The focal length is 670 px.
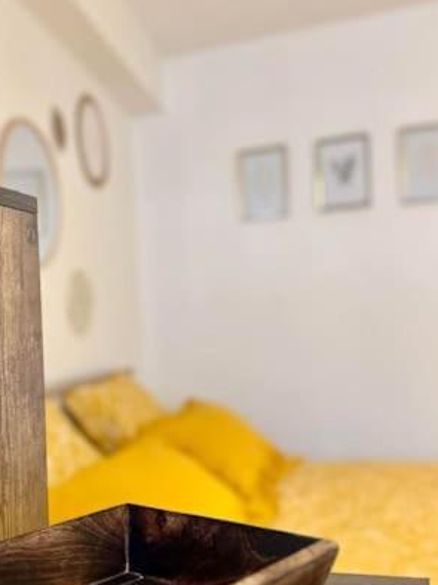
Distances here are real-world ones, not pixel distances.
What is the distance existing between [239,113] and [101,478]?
225cm

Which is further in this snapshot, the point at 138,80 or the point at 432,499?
the point at 138,80

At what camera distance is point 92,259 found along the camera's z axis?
284 centimetres

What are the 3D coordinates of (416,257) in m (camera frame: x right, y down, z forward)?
(0.90, -0.16, 3.14)

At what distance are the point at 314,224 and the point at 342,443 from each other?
3.42ft

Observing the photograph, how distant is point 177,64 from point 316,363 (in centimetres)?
166

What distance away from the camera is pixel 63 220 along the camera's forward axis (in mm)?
2550

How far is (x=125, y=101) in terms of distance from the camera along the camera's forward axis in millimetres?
3273

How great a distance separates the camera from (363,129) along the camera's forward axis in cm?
320

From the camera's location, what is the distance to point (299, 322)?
129 inches

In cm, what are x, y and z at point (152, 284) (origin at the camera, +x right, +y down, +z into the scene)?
(-35, -4, 347)

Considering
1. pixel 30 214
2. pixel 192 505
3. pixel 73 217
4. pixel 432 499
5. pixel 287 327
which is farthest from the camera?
pixel 287 327

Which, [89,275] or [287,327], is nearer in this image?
[89,275]

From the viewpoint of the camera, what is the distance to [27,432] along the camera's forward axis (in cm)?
85

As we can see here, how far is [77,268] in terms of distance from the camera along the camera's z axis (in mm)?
2680

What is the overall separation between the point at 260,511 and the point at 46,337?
94cm

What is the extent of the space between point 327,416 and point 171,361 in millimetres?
818

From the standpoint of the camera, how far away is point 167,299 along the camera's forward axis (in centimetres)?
344

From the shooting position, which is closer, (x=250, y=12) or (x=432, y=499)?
(x=432, y=499)

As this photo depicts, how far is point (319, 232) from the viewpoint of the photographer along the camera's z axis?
3257 mm

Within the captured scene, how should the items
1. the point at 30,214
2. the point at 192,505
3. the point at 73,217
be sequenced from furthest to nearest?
the point at 73,217
the point at 192,505
the point at 30,214

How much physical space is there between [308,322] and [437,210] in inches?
30.5

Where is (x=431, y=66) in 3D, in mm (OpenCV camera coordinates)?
(950, -1019, 3108)
